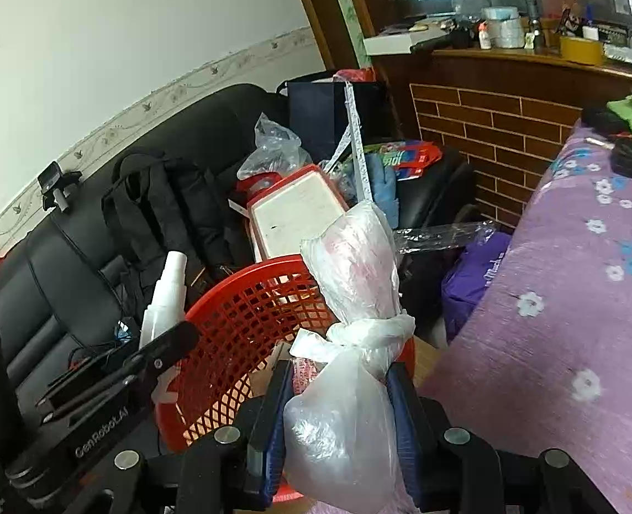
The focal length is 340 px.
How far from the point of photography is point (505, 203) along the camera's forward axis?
35.68 inches

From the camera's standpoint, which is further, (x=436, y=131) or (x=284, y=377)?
(x=436, y=131)

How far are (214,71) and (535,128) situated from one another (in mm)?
1129

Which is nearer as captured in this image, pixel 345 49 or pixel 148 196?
pixel 148 196

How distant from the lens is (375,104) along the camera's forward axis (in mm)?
1026

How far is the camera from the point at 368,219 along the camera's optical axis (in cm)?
11.7

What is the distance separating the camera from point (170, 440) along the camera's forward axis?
0.679 feet

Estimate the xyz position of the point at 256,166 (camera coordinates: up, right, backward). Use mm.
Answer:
(266, -176, -965)

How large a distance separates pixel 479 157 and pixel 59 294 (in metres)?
1.313

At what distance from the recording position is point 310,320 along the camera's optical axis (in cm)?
34.0

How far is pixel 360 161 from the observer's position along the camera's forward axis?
0.841 metres

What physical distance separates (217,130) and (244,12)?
60.5cm

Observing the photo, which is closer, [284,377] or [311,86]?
[284,377]

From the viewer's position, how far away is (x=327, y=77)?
106.3cm

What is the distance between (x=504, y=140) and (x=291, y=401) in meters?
0.929

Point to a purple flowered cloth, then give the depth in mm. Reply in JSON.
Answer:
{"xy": [620, 316], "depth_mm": 186}

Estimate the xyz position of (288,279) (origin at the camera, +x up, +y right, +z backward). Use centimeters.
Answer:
(-2.1, -2.6, -31.6)

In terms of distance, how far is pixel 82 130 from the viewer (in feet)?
3.052

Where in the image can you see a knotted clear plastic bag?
(349, 344)
